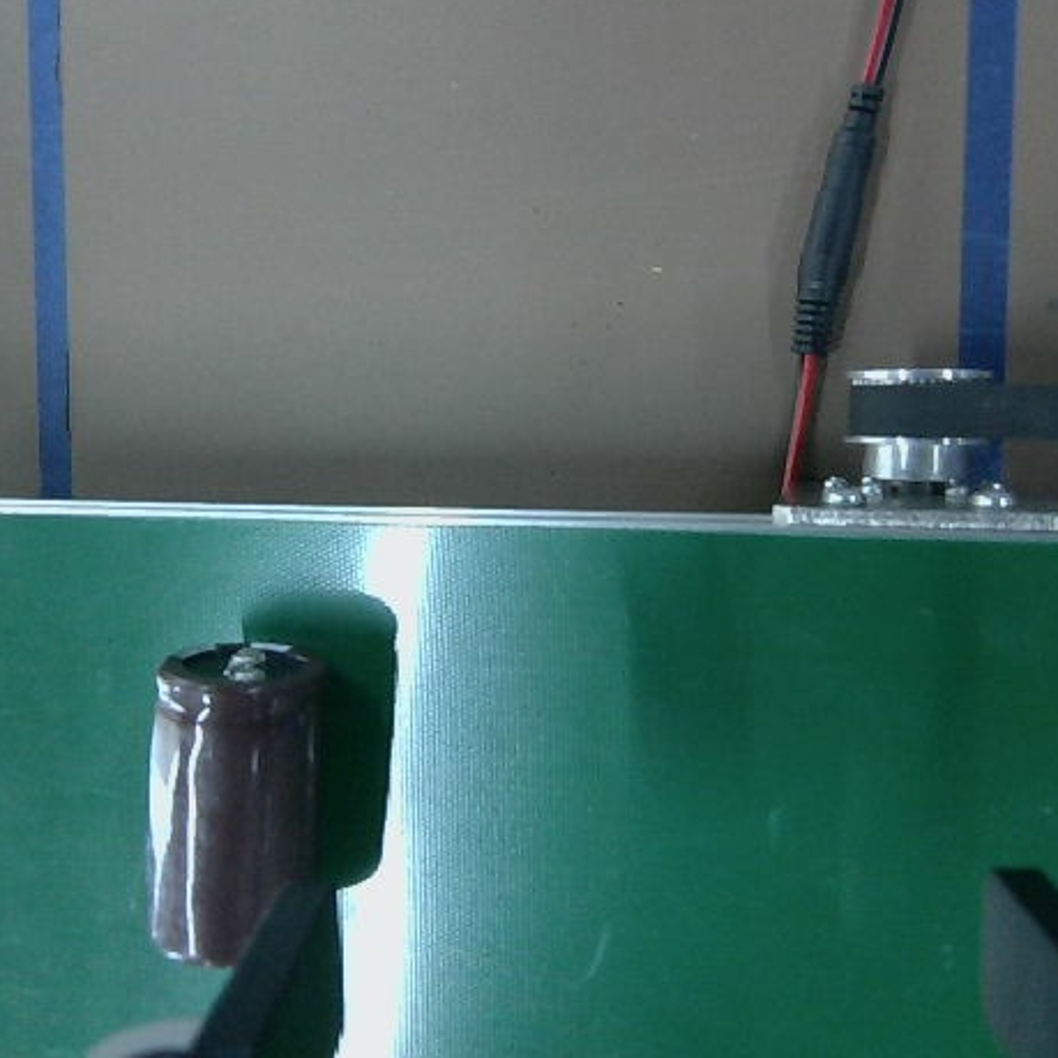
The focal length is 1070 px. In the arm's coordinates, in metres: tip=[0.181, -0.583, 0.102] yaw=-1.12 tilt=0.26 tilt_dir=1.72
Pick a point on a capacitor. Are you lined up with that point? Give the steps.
Capacitor: at (233, 747)
Going straight down, the gripper lands at: (691, 821)
Offset right in the picture ≈ -0.081 m
Offset up in the picture ≈ 0.015 m
Picture right, in the arm's axes = (cos(yaw), sin(yaw)) = (cos(-1.12), sin(-1.12)) = (0.436, -0.900)
Picture up, in the arm's axes = (-sin(yaw), cos(yaw)) = (0.900, 0.436)
Move = offset right · picture right + offset up · picture up = -0.081 · (0.436, -0.900) + 0.015 · (0.900, 0.436) = (-0.022, 0.079) m
Goal = tip + move = (0.181, -0.583) + (-0.022, 0.079) = (0.159, -0.504) m
Length of the move = √((-0.022)² + 0.079²) = 0.082 m
Lined up (within 0.02 m)? 0.082 ≥ 0.02, so no
